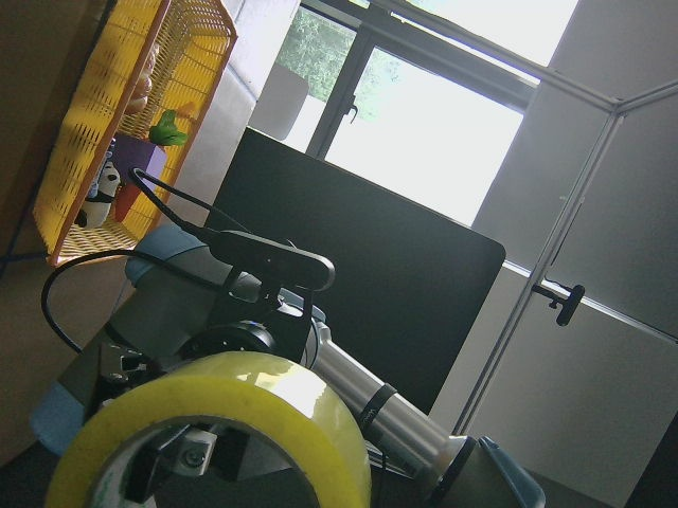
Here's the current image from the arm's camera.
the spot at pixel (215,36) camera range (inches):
31.5
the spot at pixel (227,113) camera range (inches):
46.1
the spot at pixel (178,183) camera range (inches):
41.6
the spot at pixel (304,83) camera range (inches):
99.8
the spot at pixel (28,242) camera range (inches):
24.5
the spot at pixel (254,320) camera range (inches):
13.4
